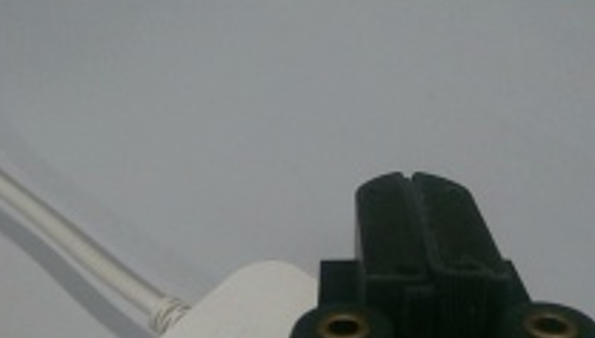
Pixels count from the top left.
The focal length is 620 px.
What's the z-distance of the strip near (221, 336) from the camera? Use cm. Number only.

18.6

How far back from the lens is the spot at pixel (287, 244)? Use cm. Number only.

24.5

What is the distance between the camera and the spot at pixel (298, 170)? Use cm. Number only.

27.4

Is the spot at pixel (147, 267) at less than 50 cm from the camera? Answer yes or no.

Yes.

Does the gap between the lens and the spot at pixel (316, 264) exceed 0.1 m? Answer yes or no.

Yes.

